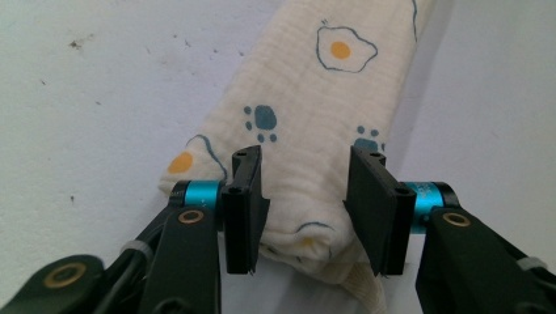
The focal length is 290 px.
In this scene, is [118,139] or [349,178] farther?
[118,139]

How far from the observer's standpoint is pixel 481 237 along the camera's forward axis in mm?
61

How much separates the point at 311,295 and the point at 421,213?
0.172ft

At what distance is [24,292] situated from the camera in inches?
1.88

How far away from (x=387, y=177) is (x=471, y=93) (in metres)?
0.11

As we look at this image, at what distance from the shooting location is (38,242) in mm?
109

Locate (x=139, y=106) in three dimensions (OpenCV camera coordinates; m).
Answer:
(-0.067, -0.025, 0.138)

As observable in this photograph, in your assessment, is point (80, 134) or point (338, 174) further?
point (80, 134)

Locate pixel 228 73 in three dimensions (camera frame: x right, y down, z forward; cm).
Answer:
(-2.6, -4.4, 14.9)

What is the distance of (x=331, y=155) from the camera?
0.377 feet

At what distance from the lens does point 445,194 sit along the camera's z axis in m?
0.08

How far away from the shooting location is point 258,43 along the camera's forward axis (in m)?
0.15

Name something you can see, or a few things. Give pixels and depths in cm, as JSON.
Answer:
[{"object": "cloth", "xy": [308, 98], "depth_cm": 13.1}]

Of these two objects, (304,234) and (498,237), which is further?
(304,234)

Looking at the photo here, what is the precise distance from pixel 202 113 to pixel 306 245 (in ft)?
0.27

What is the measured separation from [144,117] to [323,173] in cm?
8.9

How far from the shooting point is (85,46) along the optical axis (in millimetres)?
153

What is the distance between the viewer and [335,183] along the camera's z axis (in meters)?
0.11
